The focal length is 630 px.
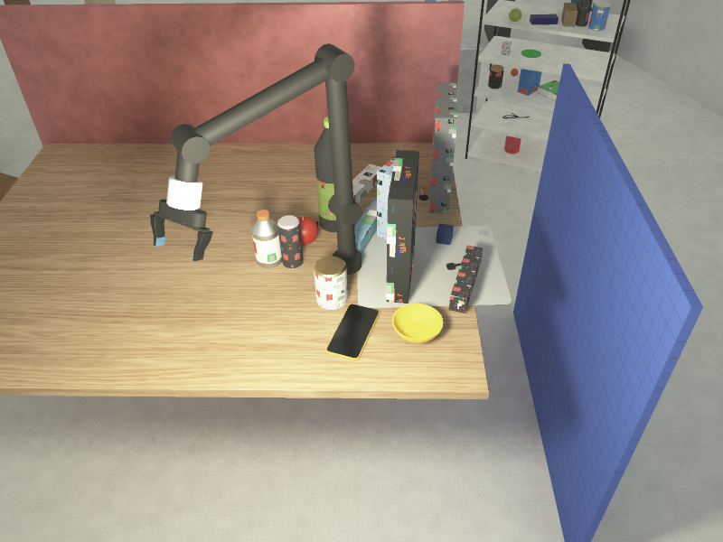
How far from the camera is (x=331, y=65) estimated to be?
1199 millimetres

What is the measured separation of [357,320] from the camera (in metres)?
1.438

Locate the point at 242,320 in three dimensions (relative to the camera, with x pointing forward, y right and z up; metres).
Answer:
(1.456, -0.274, -0.114)

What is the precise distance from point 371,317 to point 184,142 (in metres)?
0.563

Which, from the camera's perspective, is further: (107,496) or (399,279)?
(107,496)

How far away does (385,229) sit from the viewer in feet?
5.405

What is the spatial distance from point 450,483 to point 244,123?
1344 millimetres

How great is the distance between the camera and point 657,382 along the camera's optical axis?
1.245m

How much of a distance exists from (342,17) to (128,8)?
0.607m

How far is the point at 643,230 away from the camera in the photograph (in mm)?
1313

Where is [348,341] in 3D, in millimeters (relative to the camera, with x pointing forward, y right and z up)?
(1391, -29, -154)

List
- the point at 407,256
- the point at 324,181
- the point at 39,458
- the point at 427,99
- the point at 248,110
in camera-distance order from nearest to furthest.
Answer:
the point at 248,110
the point at 407,256
the point at 324,181
the point at 427,99
the point at 39,458

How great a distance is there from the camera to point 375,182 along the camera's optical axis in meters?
1.861

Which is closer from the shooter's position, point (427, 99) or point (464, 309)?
point (464, 309)

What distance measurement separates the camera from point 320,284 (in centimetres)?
142.5

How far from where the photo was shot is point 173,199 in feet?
4.001

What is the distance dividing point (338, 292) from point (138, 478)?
1090 mm
